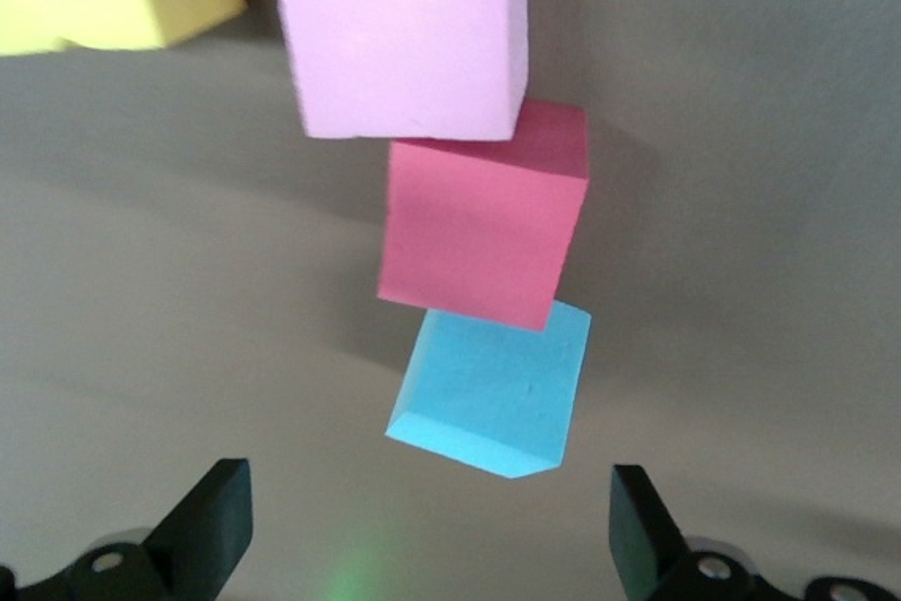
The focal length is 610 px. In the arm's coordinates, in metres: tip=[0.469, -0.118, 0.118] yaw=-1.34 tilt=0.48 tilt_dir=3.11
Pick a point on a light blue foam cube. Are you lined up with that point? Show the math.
Light blue foam cube: at (491, 390)
Going straight down, the gripper lands at: (469, 325)
Gap right in the picture ~ 0.010 m
Gap up in the picture ~ -0.016 m
Picture right, in the arm's axes = (cos(yaw), sin(yaw)) = (cos(-1.34), sin(-1.34)) = (0.229, -0.973)
Picture up, in the arm's axes = (-sin(yaw), cos(yaw)) = (0.973, 0.229)
Move = gap right * picture right + gap up * picture up = 0.010 * (0.229, -0.973) + (-0.016) * (0.973, 0.229) = (-0.013, -0.013) m
New position = tip + move = (0.469, -0.118) + (-0.013, -0.013) = (0.456, -0.131) m
Length of the move = sqrt((-0.013)**2 + (-0.013)**2) = 0.018 m
Lined up (within 0.02 m)? 0.018 < 0.02, so yes
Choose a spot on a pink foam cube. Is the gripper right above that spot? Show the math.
Pink foam cube: at (401, 21)
Going straight down, the gripper lands at: (469, 325)
Gap right in the picture ~ -0.014 m
Gap up in the picture ~ 0.110 m
Picture right, in the arm's axes = (cos(yaw), sin(yaw)) = (cos(-1.34), sin(-1.34)) = (0.229, -0.973)
Picture up, in the arm's axes = (-sin(yaw), cos(yaw)) = (0.973, 0.229)
Move = gap right * picture right + gap up * picture up = -0.014 * (0.229, -0.973) + 0.110 * (0.973, 0.229) = (0.104, 0.039) m
New position = tip + move = (0.469, -0.118) + (0.104, 0.039) = (0.573, -0.079) m
Length of the move = sqrt(0.104**2 + 0.039**2) = 0.111 m
Lined up (within 0.02 m)? 0.111 >= 0.02, so no
